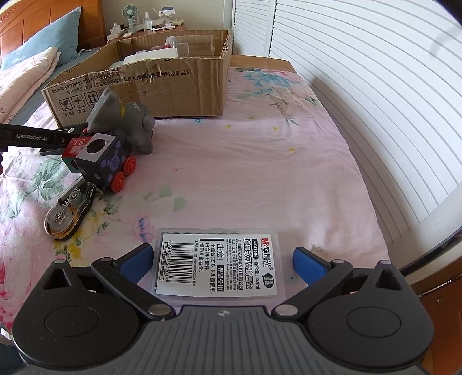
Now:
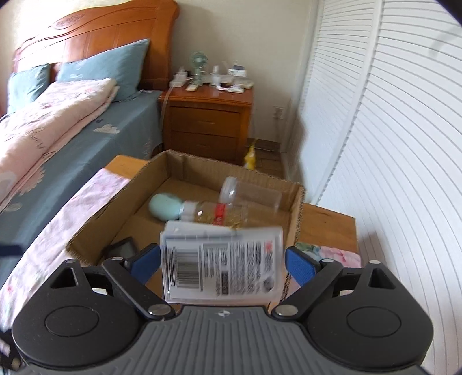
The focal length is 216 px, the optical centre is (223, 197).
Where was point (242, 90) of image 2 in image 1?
[173, 26]
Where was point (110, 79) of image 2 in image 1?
[51, 48]
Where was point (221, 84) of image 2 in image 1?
[153, 26]
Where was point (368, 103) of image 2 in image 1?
out of view
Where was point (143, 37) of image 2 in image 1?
[75, 7]
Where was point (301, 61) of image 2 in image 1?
out of view
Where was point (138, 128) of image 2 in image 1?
hidden
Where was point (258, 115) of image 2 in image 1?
hidden
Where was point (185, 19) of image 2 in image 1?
out of view
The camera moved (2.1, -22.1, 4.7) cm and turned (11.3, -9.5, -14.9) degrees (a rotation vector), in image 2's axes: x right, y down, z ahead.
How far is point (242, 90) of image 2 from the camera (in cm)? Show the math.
In image 1: (173, 26)
Lens distortion: too large to triangulate
Depth: about 108.6 cm
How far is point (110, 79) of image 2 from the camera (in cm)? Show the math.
In image 1: (51, 48)
Lens distortion: too large to triangulate
Depth: about 86.9 cm
